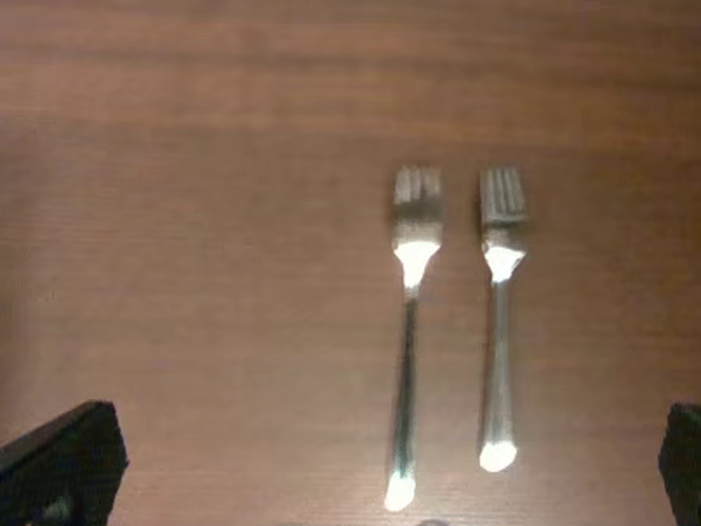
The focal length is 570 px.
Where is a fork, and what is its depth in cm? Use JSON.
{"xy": [416, 180], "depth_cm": 35.6}
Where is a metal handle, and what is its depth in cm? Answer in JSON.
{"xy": [498, 441], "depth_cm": 35.1}
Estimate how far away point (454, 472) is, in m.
0.35
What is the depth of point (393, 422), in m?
0.34
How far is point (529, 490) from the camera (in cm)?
35.2
